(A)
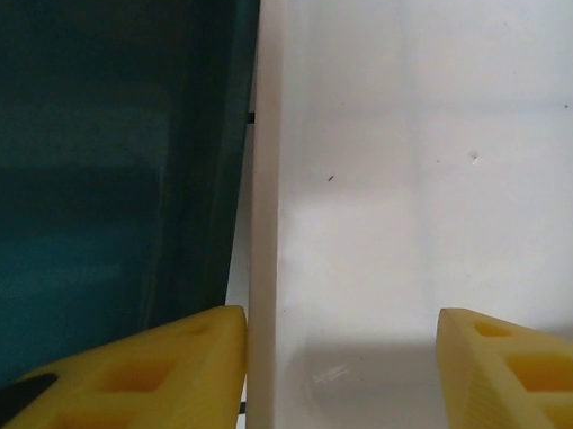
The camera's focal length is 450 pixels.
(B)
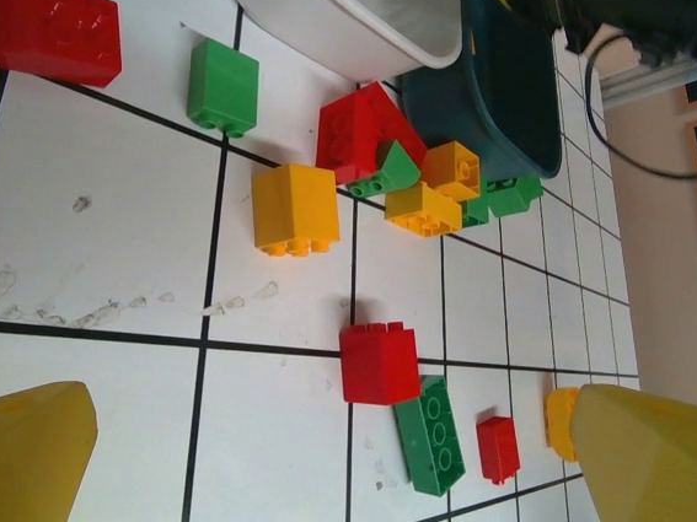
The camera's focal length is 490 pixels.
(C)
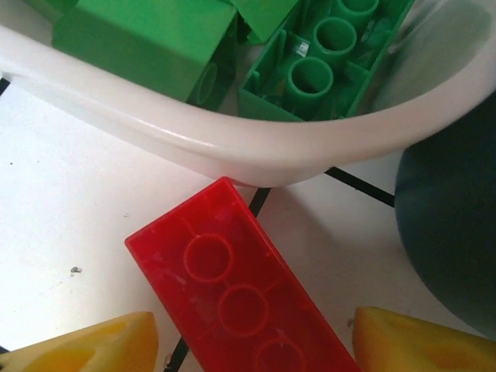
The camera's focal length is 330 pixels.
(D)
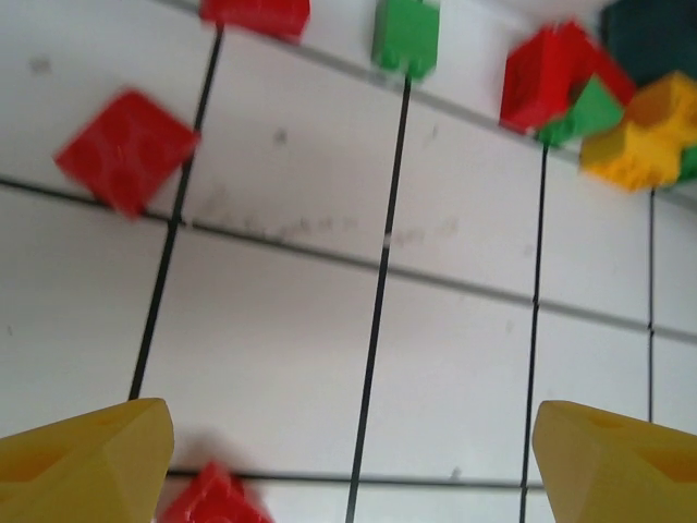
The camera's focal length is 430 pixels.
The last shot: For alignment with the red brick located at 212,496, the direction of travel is left.
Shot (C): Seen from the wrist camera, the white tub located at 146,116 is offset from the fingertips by 16 mm left.
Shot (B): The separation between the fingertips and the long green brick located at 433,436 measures 229 mm.
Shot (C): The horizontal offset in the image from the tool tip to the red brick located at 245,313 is 2 mm left.
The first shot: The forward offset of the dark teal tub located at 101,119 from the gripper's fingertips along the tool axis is 71 mm.
